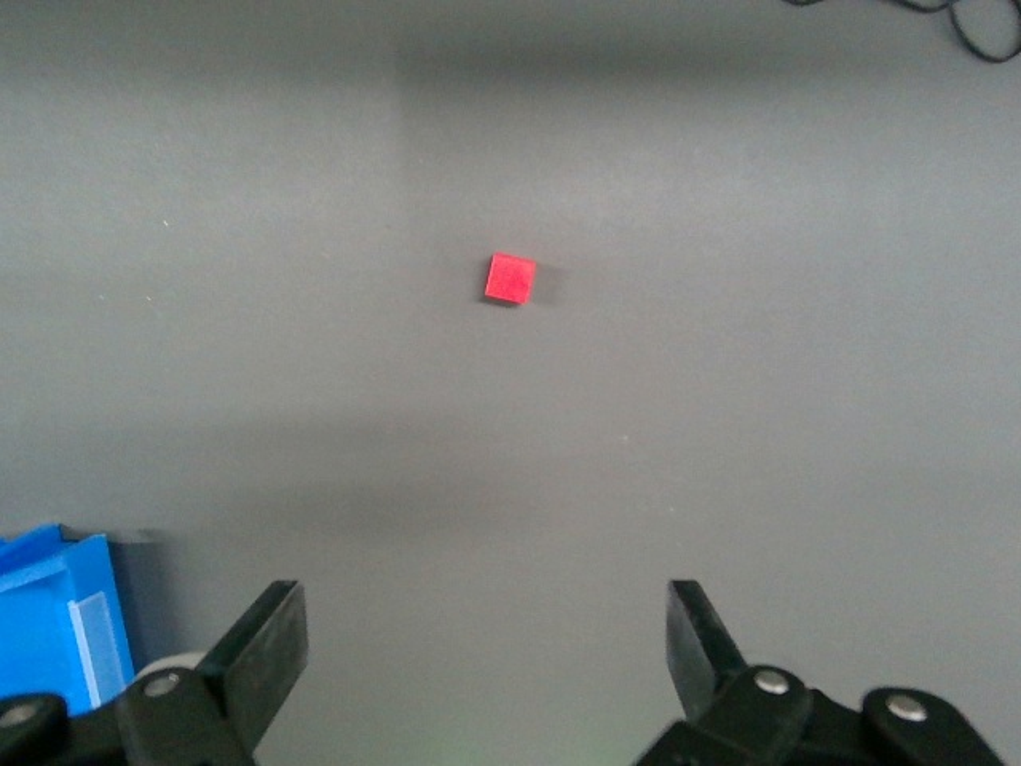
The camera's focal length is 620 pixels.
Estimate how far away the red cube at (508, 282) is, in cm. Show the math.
Real size: about 4.2 cm
Opposite edges: (504, 304), (514, 256)
Size in pixels = sqrt((514 - 504)^2 + (304 - 256)^2) = 49 px
Distance = focal length * real size / size in pixels = 620 * 4.2 / 49 = 53.1 cm
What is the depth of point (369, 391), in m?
0.569
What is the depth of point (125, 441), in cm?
58.0
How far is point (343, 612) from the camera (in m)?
0.615
